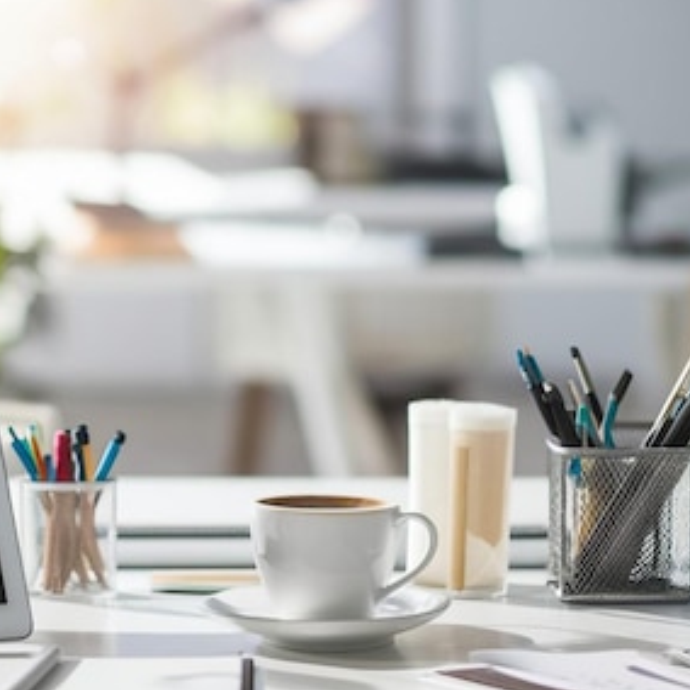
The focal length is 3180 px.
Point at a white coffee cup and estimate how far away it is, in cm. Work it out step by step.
Position in the image: (331, 552)
Edges: (256, 557), (433, 550)
Size in the image = √((433 − 256)² + (557 − 550)²) = 177 px
True size ≈ 10.8 cm
Distance = focal length × true size / size in the image = 3180 × 10.8 / 177 = 194.0 cm
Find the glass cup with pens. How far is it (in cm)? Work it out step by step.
Position in the image: (66, 511)
Edges: (59, 431), (74, 594)
Size in the image = √((74 − 59)² + (594 − 431)²) = 164 px
True size ≈ 10.8 cm
Distance = focal length × true size / size in the image = 3180 × 10.8 / 164 = 209.4 cm
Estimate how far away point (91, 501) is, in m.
2.094
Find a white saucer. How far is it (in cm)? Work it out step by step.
Position in the image: (326, 632)
Edges: (210, 608), (443, 611)
Size in the image = √((443 − 210)² + (611 − 608)²) = 233 px
True size ≈ 14.1 cm
Distance = focal length × true size / size in the image = 3180 × 14.1 / 233 = 192.4 cm
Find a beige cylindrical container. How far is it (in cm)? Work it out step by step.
Position in the image: (462, 491)
Edges: (455, 402), (470, 594)
Size in the image = √((470 − 455)² + (594 − 402)²) = 193 px
True size ≈ 12.8 cm
Distance = focal length × true size / size in the image = 3180 × 12.8 / 193 = 210.9 cm
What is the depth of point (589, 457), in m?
2.053
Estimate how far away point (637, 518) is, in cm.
207.3
